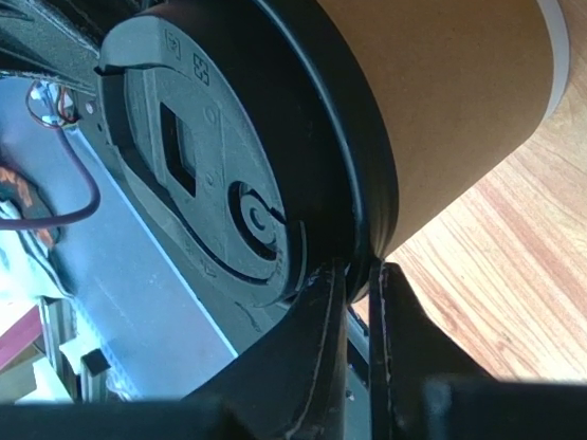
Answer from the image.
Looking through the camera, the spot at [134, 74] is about 15.8 centimetres away.
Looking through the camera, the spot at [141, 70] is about 15.3 centimetres away.
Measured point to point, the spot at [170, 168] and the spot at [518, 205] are 11.9 centimetres apart.
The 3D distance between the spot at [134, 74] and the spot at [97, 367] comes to 75.7 centimetres.
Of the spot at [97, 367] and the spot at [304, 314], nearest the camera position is the spot at [304, 314].
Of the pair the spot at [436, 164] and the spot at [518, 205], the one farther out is the spot at [518, 205].
